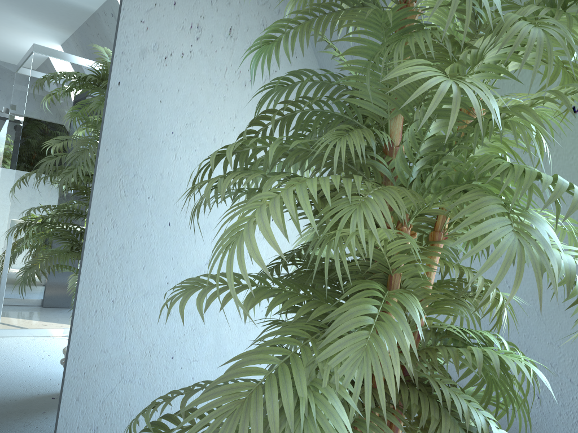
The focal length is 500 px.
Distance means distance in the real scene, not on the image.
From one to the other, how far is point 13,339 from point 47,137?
0.67 meters

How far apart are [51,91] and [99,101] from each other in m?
0.15

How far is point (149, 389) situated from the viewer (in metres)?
1.89

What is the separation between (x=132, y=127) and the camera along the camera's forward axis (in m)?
1.77

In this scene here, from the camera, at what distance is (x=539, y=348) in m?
2.05

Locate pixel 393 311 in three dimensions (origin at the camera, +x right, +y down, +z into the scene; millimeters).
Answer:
(170, 155, 815)

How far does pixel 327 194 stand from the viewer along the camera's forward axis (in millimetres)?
753

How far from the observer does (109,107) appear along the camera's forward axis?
1718 mm

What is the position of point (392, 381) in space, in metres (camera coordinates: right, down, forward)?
(0.15, 0.25, 0.75)

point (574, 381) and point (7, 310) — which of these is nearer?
point (7, 310)

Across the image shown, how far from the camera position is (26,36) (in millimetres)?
1574

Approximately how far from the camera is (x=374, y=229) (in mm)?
742

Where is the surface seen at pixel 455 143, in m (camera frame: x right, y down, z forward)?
(0.35, -0.15, 1.05)

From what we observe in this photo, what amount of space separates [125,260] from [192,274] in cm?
27

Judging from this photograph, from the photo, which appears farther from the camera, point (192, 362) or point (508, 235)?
point (192, 362)

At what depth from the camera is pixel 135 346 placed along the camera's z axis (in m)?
1.85

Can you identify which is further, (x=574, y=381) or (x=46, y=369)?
(x=574, y=381)

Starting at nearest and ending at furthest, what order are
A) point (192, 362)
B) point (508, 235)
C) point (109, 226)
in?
point (508, 235) → point (109, 226) → point (192, 362)

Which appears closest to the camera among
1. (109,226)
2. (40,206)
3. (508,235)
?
(508,235)

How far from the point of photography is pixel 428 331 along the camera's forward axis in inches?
42.4

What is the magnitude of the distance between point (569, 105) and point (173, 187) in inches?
55.5

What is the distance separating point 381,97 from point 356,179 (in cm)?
29

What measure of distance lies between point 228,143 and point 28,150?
0.71 m
